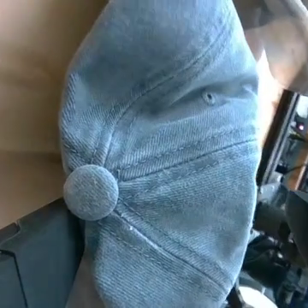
Is the crown @ (171, 128) less than 2in from the gripper's fingertips?
Yep.
Is the top button @ (90, 190) at a distance of less than 3in from the tips of the gripper fingers?
Yep.
